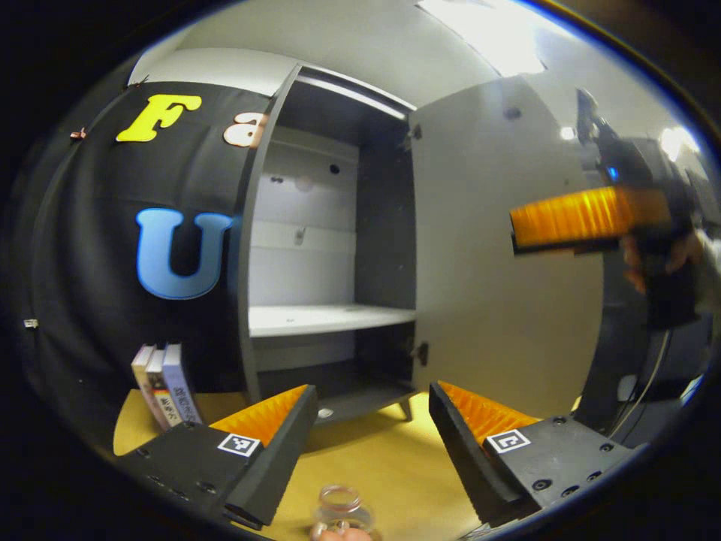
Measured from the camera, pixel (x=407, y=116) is 52.3 cm away.
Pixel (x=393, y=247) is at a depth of 57.9 cm.
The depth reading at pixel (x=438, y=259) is 46.2 cm.
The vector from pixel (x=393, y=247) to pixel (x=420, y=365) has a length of 32.1 cm.
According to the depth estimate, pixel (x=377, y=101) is 47.5 cm from the camera.
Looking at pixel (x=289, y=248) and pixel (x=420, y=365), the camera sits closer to pixel (x=420, y=365).
